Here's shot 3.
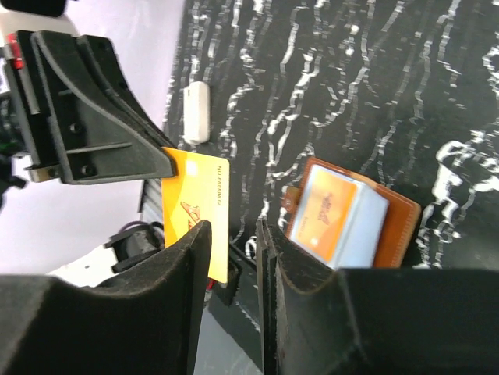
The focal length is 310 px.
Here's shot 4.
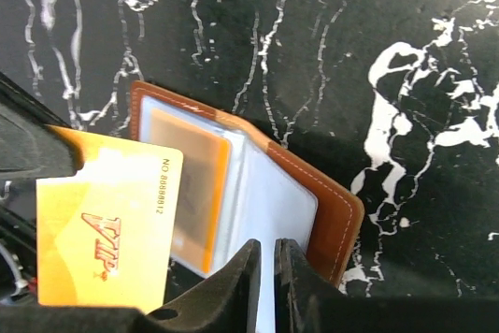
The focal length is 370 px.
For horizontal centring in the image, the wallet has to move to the left.
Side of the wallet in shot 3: right.
